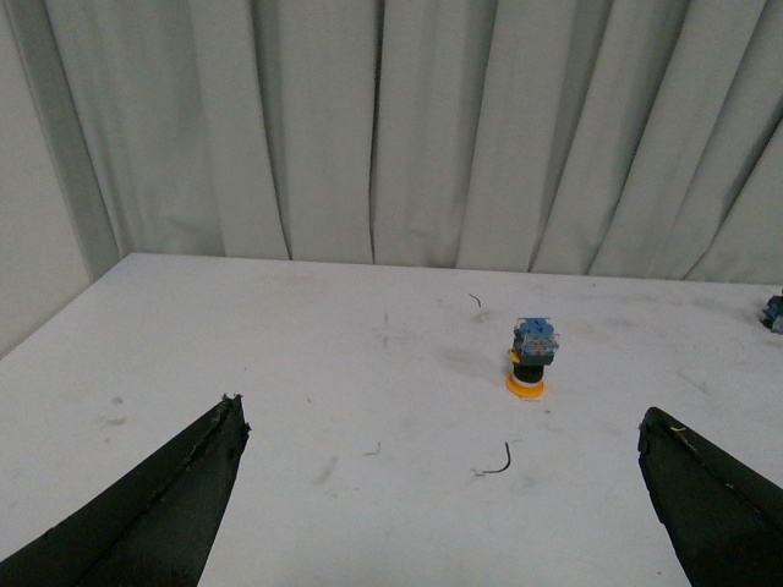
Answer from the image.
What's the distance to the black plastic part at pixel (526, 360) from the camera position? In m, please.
0.455 m
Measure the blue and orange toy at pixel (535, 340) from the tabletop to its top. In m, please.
0.073 m
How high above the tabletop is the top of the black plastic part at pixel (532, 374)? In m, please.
0.028 m
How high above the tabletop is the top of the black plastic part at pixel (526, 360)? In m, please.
0.048 m
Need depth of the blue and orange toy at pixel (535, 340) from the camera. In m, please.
0.443 m
